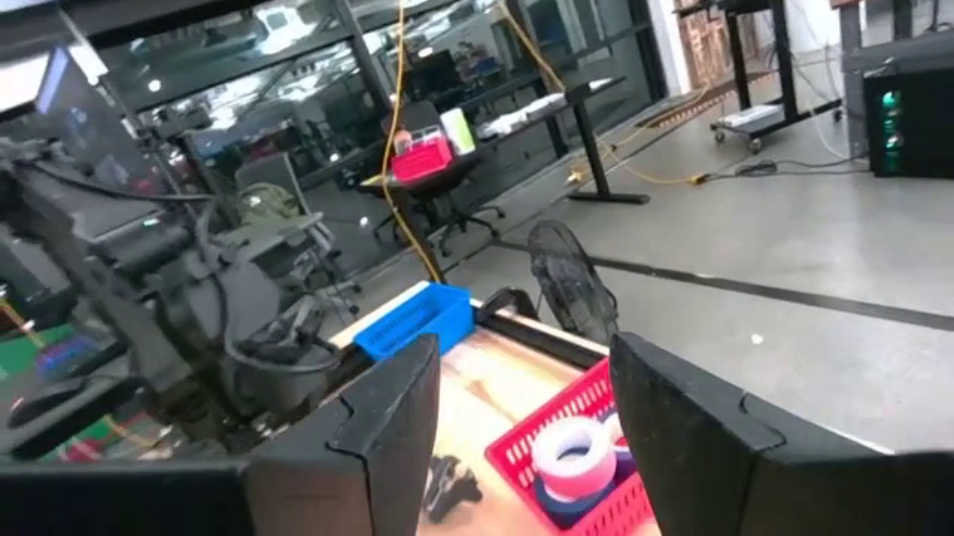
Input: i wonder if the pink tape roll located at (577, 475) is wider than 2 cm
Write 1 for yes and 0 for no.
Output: 1
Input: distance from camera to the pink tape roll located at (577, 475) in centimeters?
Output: Close to 34.0 cm.
